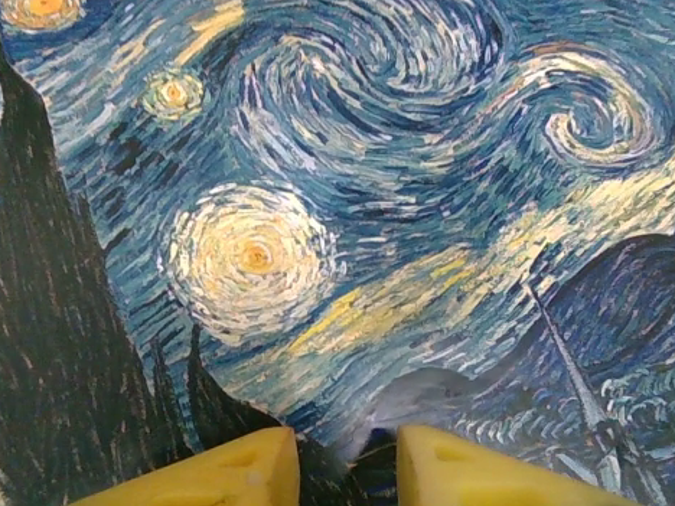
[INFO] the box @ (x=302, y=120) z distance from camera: 11.9cm.
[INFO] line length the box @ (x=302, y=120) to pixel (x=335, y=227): 2.5cm.
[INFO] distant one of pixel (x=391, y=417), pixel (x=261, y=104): Pixel (x=261, y=104).
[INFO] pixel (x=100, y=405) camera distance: 9.5cm.
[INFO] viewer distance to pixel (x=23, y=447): 9.1cm.
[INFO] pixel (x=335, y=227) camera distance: 11.1cm.
